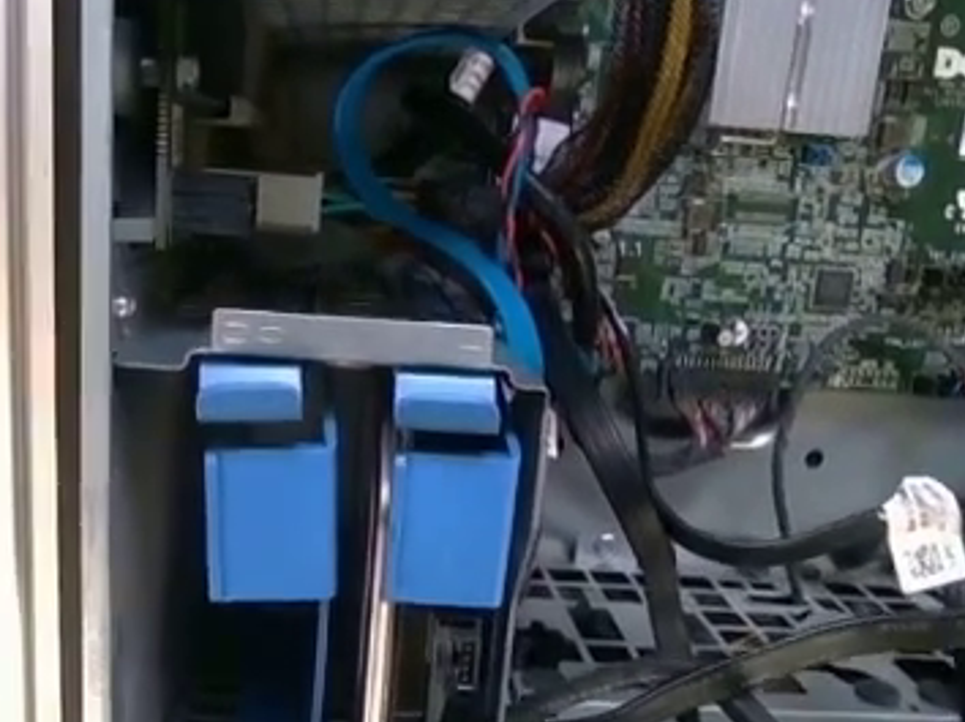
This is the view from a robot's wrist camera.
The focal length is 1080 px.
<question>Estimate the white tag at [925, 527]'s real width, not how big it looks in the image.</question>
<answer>0.013 metres.</answer>
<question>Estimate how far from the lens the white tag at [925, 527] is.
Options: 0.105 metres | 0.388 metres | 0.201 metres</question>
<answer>0.201 metres</answer>
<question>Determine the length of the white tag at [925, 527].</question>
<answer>0.021 metres.</answer>
